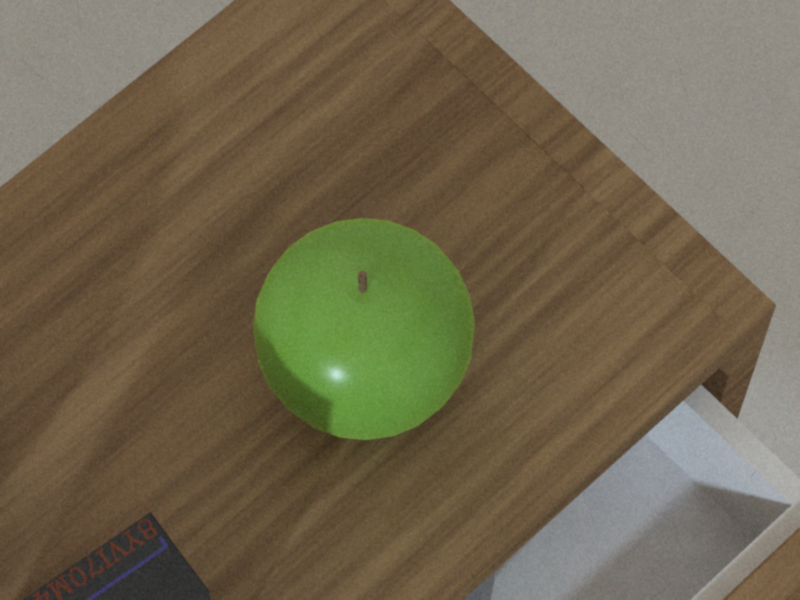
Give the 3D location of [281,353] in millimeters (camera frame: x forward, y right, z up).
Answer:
(758, -34, -15)

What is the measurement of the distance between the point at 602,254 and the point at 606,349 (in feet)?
0.104

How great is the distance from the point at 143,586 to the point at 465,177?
0.192 metres

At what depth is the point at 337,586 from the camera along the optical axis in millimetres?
779

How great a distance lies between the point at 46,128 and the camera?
2.130 m

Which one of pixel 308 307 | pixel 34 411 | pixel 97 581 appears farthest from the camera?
pixel 34 411

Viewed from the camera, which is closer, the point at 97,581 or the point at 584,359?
the point at 97,581

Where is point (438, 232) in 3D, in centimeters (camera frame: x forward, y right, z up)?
(82.4, 1.2, 2.1)

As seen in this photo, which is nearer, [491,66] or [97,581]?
[97,581]

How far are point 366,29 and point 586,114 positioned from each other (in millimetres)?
1295

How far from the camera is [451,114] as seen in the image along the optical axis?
84.0 centimetres

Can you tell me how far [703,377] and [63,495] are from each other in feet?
0.652

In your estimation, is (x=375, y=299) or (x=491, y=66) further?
(x=491, y=66)

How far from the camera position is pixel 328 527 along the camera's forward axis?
2.580 ft

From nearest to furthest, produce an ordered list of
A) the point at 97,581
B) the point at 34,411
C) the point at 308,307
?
1. the point at 97,581
2. the point at 308,307
3. the point at 34,411

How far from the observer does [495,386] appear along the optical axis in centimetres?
80.4

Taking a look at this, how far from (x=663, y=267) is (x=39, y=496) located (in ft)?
0.668

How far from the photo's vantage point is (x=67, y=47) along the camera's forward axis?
215.9 centimetres

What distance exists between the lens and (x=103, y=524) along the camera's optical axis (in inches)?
30.98

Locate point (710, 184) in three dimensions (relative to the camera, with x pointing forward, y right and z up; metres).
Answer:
(2.111, 0.248, 0.092)

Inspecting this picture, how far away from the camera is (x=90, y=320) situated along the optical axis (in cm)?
81.2

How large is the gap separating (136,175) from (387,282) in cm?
11.7

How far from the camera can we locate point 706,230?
2096 millimetres
